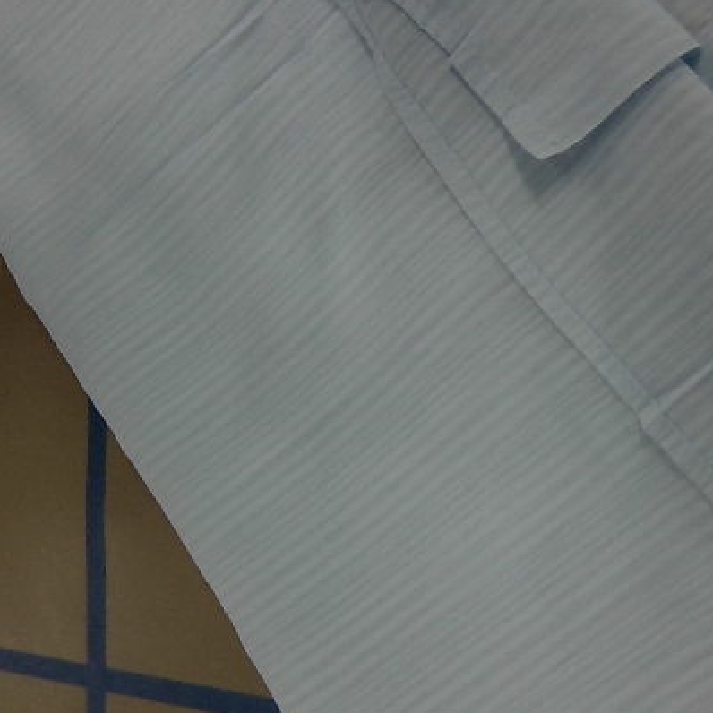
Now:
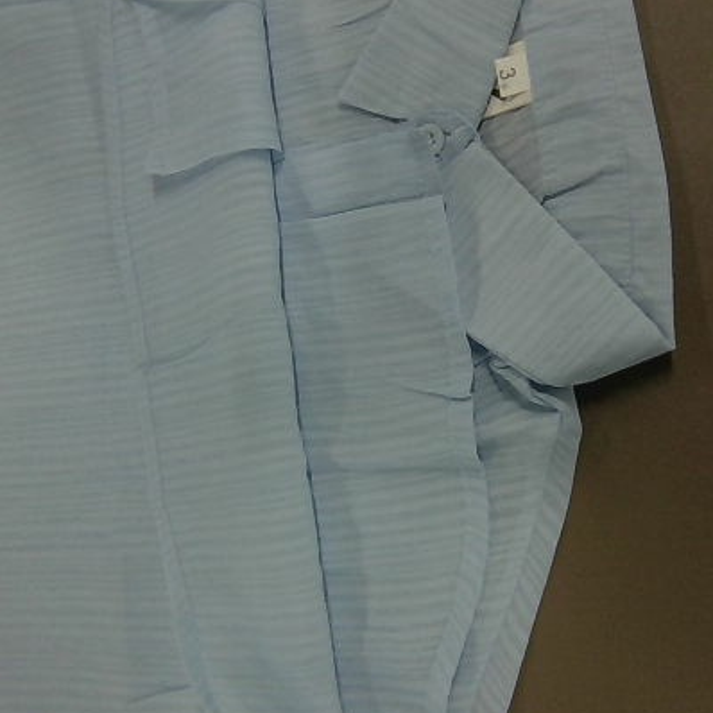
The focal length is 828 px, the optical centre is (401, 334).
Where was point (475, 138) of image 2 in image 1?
out of view
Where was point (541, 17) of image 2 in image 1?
out of view
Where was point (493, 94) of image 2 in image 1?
out of view
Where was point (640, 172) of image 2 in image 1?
out of view
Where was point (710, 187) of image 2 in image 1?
out of view
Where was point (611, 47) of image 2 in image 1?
out of view
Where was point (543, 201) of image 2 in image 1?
out of view
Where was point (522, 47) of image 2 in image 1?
out of view
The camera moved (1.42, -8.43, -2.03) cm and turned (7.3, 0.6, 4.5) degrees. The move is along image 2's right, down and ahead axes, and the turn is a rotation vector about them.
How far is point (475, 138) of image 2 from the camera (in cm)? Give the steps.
Match in image 1: out of view, so can't triangulate
Estimated depth ≈ 31.3 cm
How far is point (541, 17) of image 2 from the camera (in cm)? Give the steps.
Match in image 1: out of view, so can't triangulate
Estimated depth ≈ 30.9 cm
